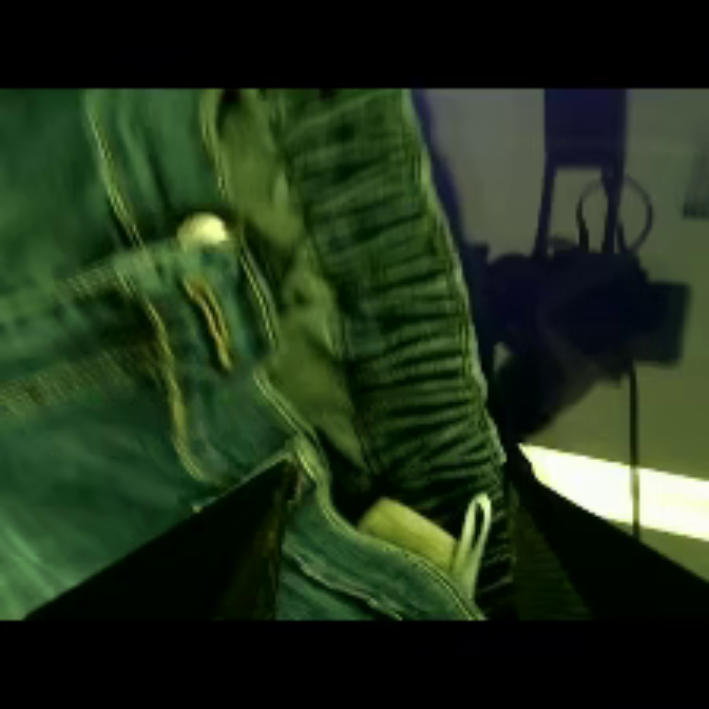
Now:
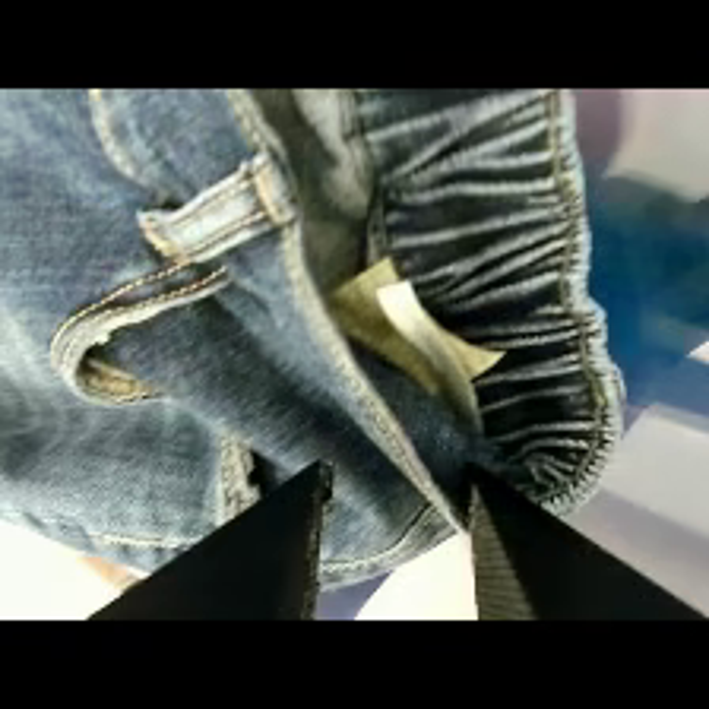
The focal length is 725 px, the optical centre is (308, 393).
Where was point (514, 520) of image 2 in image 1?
on the gripper
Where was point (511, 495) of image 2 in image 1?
on the gripper
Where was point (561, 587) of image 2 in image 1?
on the gripper
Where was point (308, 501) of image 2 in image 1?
on the gripper
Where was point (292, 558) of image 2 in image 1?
on the gripper
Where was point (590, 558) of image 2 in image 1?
on the gripper
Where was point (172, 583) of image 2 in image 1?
on the gripper
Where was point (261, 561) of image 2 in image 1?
on the gripper
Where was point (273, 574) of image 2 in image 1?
on the gripper
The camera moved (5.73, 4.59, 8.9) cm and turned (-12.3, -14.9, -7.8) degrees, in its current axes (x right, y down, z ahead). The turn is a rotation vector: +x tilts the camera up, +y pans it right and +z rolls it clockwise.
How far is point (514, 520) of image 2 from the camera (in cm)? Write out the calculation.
Match in image 1: it moves with the camera, so can't triangulate
Depth ~ 13.1 cm
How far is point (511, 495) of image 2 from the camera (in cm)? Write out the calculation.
Match in image 1: it moves with the camera, so can't triangulate
Depth ~ 14.3 cm
